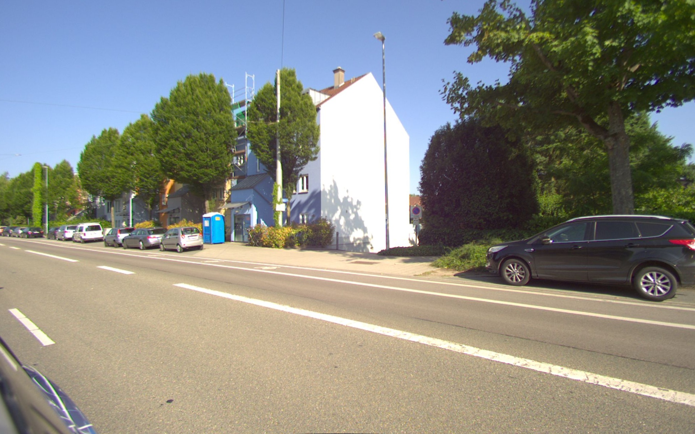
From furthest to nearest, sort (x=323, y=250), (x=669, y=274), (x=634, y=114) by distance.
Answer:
(x=323, y=250) > (x=634, y=114) > (x=669, y=274)

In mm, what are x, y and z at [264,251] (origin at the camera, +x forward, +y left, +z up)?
(21003, 4499, -2008)

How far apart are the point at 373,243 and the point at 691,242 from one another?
2270 centimetres

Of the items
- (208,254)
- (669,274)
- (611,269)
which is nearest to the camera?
(669,274)

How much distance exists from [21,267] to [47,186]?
52.7 meters

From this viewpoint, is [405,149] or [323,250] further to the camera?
[405,149]

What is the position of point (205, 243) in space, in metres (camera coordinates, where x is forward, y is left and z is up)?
(26.51, 10.01, -1.99)

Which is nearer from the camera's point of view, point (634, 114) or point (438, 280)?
point (438, 280)

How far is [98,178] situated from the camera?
41.5 meters

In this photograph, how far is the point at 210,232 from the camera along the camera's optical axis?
1024 inches

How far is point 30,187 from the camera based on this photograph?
60255 millimetres

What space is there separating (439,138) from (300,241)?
1041 cm

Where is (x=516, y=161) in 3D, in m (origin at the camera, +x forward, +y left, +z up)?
(16.47, -7.94, 2.39)

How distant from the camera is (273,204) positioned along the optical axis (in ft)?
88.6

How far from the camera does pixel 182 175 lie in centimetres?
2738

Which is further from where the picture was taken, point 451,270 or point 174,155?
point 174,155

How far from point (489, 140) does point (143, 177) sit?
32.1 m

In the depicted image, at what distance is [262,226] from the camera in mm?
22759

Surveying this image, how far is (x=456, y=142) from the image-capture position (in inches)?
646

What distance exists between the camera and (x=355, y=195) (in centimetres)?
2751

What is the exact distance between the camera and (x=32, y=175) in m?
61.3

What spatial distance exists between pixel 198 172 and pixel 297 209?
834 centimetres

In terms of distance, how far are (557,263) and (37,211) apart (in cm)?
7602
